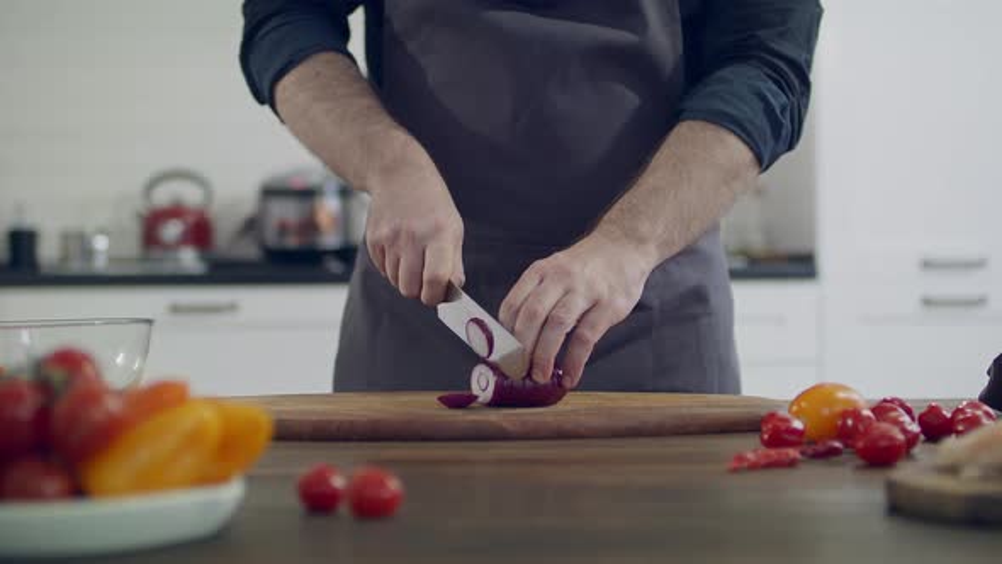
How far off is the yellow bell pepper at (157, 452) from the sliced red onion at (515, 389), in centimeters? 71.1
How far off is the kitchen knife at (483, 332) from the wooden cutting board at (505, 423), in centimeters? 17.1
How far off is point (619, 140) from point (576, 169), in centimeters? 6.2
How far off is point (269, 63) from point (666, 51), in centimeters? 47.0
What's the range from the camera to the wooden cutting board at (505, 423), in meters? 1.811
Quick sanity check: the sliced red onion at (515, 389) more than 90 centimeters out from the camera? Yes
